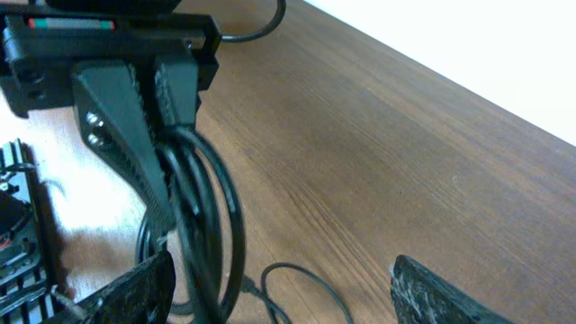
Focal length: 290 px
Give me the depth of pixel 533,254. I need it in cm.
Roughly 37.3 centimeters.
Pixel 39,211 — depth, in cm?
Roughly 45.5 centimeters.
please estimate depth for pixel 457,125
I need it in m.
Roughly 0.511 meters.
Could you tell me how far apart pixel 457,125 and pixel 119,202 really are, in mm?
Roughly 586 millimeters.
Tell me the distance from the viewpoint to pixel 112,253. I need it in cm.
Roughly 41.6 centimeters.
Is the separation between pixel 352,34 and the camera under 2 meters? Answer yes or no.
Yes.
